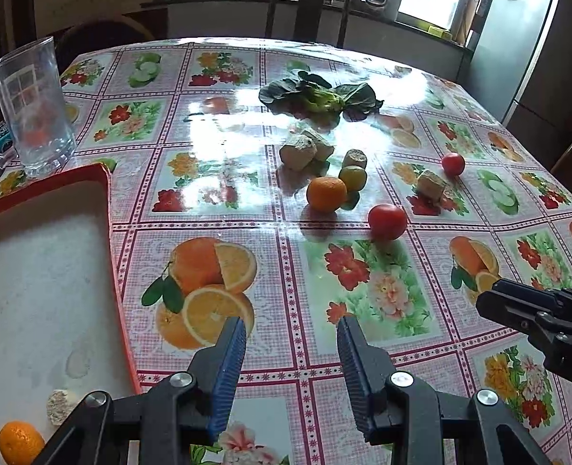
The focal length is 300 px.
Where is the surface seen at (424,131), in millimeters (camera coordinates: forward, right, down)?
(403, 213, -159)

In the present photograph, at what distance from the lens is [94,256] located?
196 millimetres

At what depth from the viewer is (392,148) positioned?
1.175 feet

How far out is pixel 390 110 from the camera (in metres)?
0.417

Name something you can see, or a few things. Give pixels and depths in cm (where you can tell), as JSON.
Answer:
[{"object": "green fruit", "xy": [353, 177], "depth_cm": 27.5}, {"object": "red-rimmed tray", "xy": [18, 278]}, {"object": "pale chunk", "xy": [59, 406]}, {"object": "glass mug", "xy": [35, 110]}]

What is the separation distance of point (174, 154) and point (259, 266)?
0.168m

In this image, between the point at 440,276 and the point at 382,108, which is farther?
the point at 382,108

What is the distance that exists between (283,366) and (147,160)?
24.4 cm

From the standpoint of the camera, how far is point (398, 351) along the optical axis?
0.181 metres

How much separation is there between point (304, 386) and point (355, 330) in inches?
3.15

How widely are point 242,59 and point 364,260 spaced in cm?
38.6

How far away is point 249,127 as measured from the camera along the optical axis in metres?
0.340

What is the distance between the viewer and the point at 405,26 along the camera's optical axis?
126.5 centimetres

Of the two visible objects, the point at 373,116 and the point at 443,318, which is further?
the point at 373,116

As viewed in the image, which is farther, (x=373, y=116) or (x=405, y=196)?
(x=373, y=116)

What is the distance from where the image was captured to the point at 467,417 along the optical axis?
0.056m

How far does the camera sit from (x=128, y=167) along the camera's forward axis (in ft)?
0.893

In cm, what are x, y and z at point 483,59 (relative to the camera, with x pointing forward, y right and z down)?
(121.4, 114.2, -103.4)
